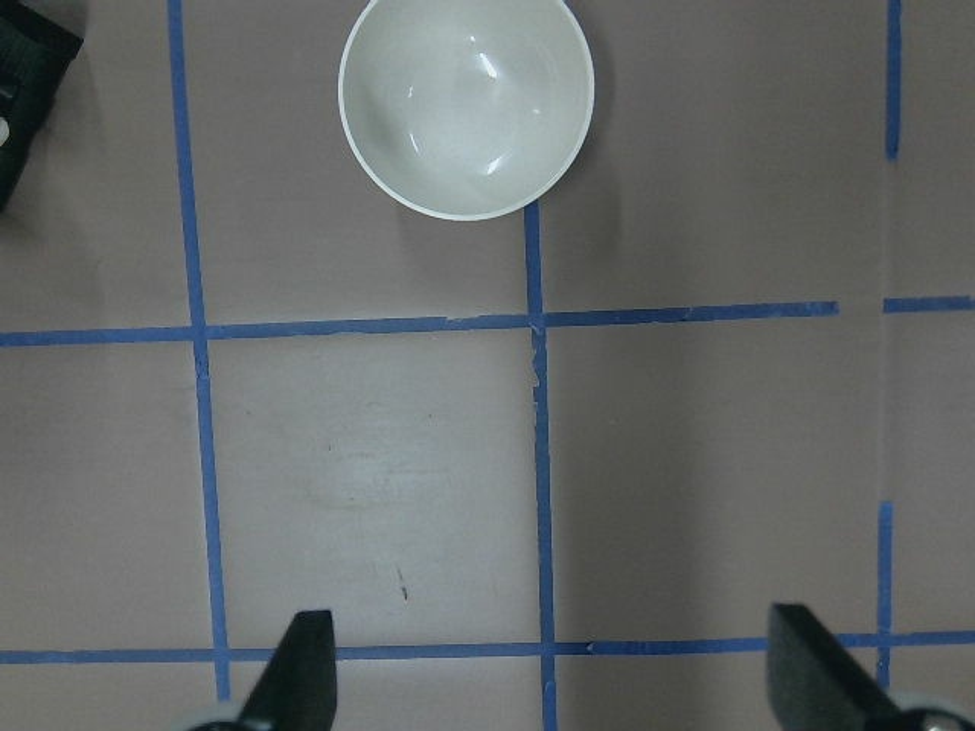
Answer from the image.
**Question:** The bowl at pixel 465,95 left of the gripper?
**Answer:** yes

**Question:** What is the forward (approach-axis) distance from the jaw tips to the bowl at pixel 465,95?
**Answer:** 0.342 m

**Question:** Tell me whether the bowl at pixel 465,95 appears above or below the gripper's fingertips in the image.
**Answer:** above

